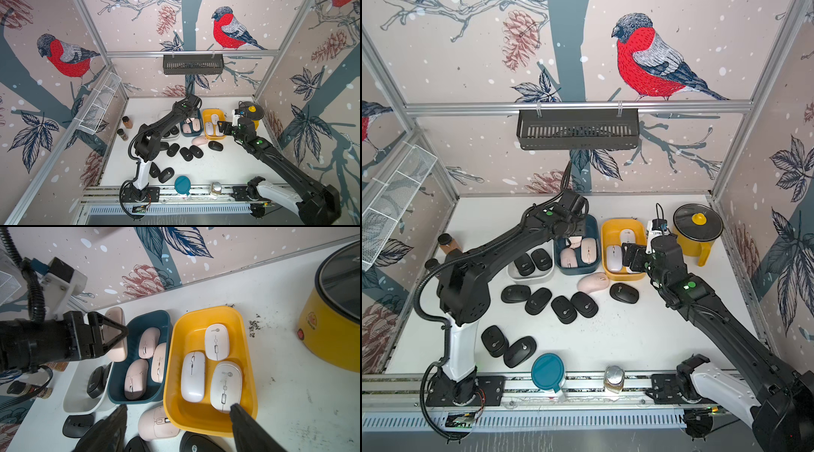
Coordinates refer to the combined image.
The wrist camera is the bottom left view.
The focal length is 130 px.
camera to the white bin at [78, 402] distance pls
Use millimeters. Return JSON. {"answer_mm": 381}
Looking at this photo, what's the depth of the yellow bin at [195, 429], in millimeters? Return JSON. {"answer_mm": 205}
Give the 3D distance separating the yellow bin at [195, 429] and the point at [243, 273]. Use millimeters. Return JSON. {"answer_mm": 448}
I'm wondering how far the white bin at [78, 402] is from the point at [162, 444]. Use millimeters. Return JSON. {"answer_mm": 293}
